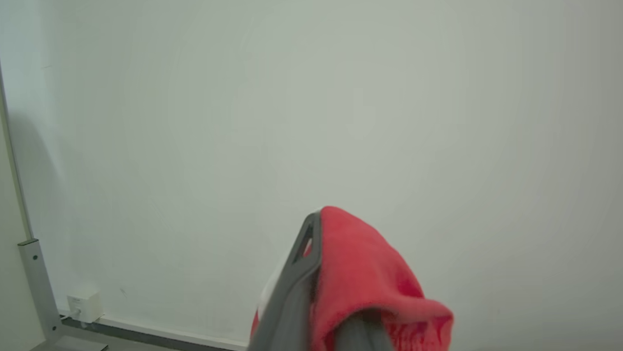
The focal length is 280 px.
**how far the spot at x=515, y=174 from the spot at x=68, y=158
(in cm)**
Approximately 113.7cm

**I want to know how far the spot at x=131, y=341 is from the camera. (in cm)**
Approximately 82.5cm

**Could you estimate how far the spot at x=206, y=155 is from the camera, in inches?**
Approximately 26.9in

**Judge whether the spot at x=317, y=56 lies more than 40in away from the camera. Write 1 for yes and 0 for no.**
0

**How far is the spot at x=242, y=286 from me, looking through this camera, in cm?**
Approximately 70.5cm

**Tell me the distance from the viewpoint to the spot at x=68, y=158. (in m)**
Approximately 0.805m

